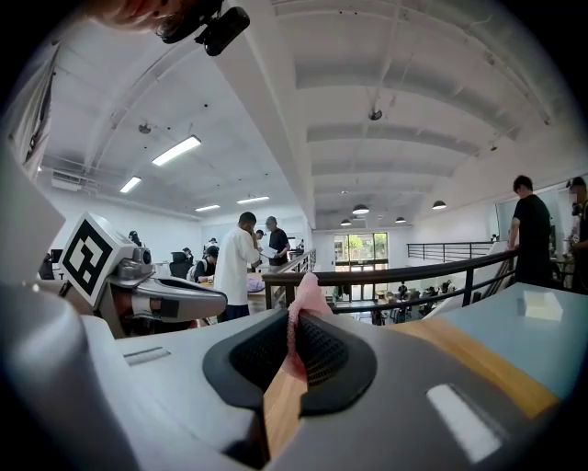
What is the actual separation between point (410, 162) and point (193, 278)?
6.637 meters

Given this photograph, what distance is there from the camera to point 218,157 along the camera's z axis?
11.067 ft

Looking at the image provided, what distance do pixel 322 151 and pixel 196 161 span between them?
12.182ft

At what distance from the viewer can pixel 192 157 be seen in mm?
3108

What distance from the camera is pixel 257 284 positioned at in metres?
1.529

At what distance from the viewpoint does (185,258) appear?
2034mm

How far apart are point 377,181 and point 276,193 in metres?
4.262

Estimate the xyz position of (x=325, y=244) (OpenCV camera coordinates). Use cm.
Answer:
(179.5, 26.0, 761.7)

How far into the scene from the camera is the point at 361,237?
721.0cm

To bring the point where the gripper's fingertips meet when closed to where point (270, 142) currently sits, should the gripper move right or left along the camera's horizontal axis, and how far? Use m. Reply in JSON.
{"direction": "left", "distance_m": 0.212}

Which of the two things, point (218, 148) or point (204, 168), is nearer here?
point (218, 148)

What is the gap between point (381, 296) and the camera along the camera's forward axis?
24.512 feet

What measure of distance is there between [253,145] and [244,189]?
104.92 inches

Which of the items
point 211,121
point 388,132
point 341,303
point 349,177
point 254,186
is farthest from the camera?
point 341,303

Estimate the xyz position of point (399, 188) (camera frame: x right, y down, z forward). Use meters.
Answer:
(4.622, -2.253, 5.014)

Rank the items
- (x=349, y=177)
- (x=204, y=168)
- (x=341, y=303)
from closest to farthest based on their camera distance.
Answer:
(x=204, y=168)
(x=349, y=177)
(x=341, y=303)

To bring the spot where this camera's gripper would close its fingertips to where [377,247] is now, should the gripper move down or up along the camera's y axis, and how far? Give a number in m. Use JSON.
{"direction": "down", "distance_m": 0.408}

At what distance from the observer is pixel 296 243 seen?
6183mm

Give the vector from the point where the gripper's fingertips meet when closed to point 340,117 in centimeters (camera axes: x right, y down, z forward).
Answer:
(102.7, -271.5, 225.5)

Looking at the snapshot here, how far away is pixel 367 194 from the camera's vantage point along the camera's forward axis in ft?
19.560

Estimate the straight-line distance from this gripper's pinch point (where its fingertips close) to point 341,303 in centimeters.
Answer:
930.7

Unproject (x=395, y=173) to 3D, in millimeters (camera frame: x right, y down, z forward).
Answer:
(3569, -2318, 3949)

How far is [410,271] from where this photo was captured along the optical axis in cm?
72.8

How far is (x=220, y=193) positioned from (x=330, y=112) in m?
5.357

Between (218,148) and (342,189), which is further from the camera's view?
(342,189)

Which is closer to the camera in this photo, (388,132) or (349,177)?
(388,132)

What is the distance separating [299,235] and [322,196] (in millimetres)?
2113
